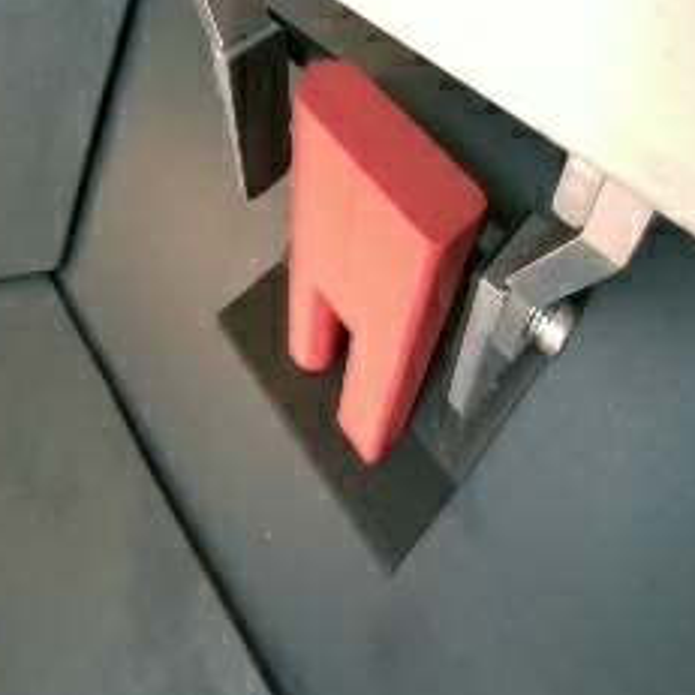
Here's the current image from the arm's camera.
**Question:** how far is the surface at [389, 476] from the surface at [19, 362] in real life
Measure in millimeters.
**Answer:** 295

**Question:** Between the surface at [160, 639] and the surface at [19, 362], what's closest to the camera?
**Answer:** surface at [160, 639]

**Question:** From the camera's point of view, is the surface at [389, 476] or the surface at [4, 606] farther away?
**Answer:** surface at [4, 606]

